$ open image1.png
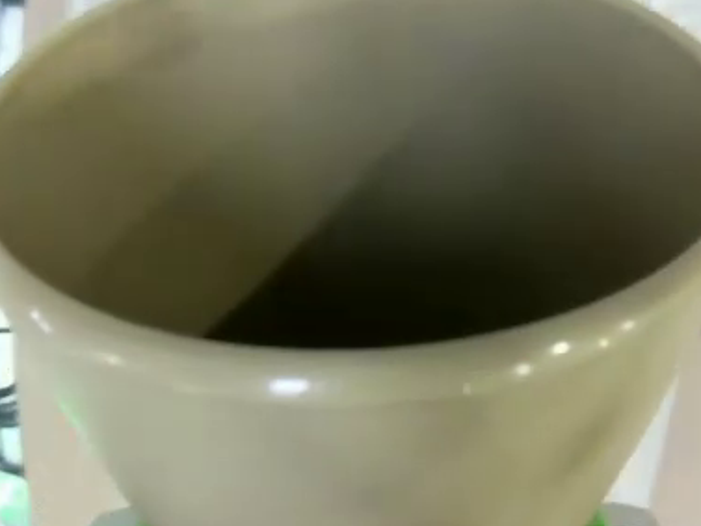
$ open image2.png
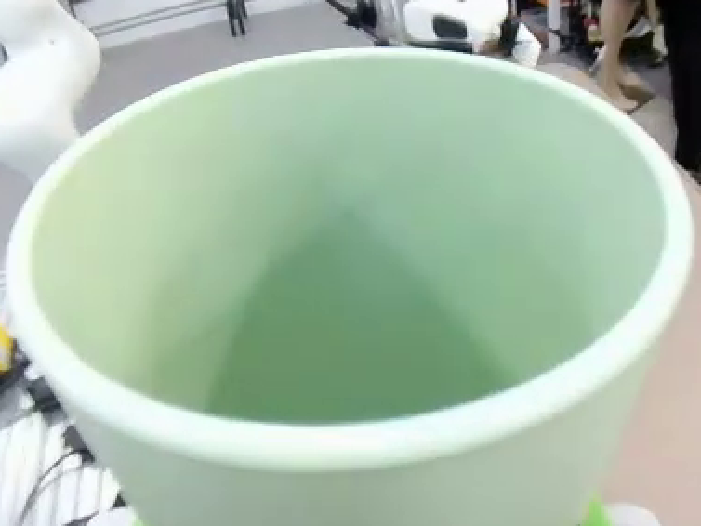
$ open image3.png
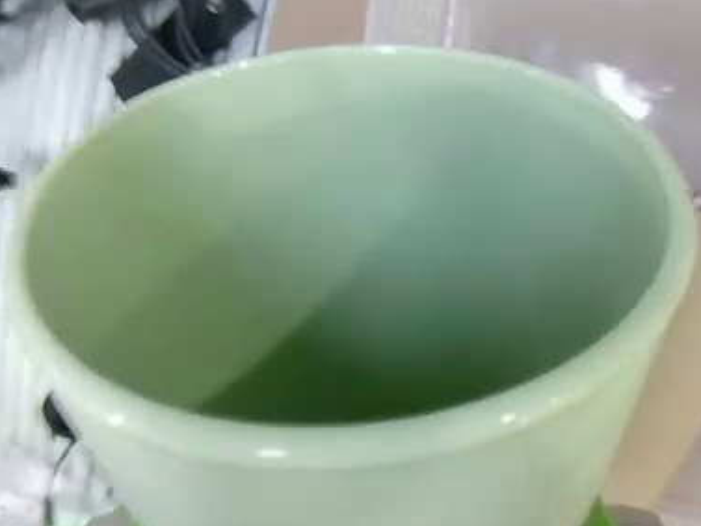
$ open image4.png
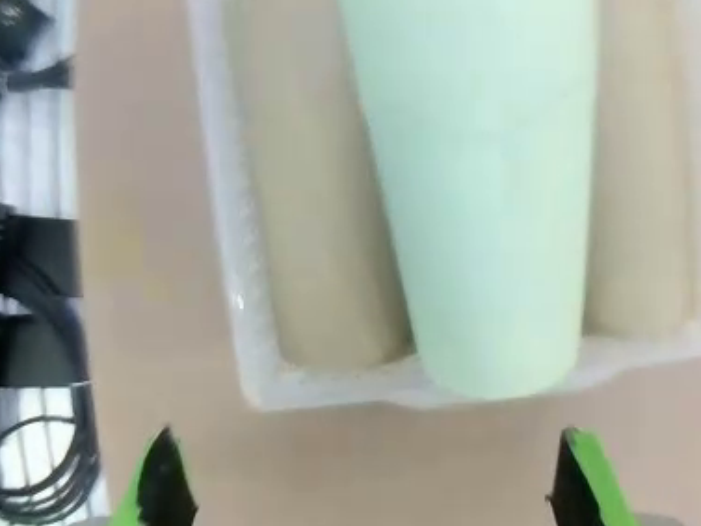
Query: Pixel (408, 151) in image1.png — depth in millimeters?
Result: 119 millimeters
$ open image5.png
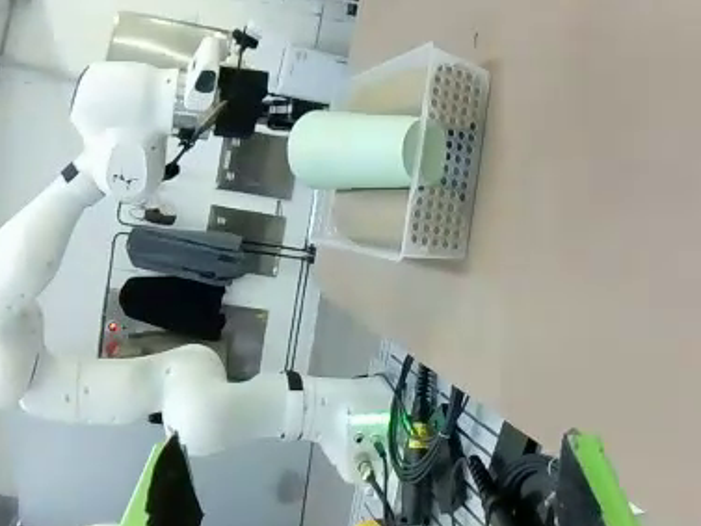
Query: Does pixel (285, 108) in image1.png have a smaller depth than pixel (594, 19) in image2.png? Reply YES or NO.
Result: YES
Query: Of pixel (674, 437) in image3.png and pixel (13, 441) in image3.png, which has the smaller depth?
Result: Pixel (674, 437) in image3.png
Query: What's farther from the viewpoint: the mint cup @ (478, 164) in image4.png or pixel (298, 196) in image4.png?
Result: Pixel (298, 196) in image4.png
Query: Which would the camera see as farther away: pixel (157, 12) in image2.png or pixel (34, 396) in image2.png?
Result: Pixel (157, 12) in image2.png
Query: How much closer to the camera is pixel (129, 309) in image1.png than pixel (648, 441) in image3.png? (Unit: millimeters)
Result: 124 millimeters
